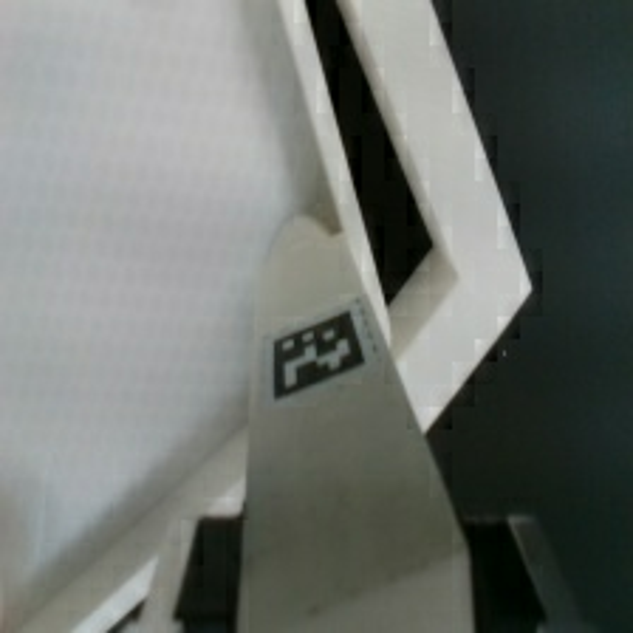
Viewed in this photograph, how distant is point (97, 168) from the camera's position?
16.8 centimetres

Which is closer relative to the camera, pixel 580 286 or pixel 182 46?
pixel 182 46

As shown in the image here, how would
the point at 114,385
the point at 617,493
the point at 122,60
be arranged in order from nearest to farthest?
the point at 122,60 < the point at 114,385 < the point at 617,493

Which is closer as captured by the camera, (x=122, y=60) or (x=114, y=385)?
(x=122, y=60)

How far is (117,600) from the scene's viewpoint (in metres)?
0.20

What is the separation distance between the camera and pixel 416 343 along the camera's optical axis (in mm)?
165

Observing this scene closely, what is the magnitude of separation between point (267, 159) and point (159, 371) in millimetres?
66

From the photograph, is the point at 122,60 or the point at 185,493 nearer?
the point at 122,60

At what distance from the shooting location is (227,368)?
18.6cm

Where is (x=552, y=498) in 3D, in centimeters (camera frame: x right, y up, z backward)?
(11.1, -5.0, -21.4)

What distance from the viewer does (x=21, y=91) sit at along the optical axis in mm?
161

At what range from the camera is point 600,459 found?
21.3cm

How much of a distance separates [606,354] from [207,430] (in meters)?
0.18

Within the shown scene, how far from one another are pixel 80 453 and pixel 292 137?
11.5 cm

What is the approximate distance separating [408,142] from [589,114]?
0.289 ft

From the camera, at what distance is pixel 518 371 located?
0.20 meters

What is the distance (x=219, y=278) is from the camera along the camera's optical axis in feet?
0.59

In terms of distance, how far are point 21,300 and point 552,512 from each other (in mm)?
239

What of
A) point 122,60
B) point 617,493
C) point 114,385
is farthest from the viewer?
point 617,493

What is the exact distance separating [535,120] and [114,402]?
18.4cm

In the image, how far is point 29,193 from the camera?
16.8 centimetres

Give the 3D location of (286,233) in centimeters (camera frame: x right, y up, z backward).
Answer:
(-1.4, 1.8, -17.8)

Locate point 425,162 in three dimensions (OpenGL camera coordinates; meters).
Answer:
(0.036, 0.029, -0.153)
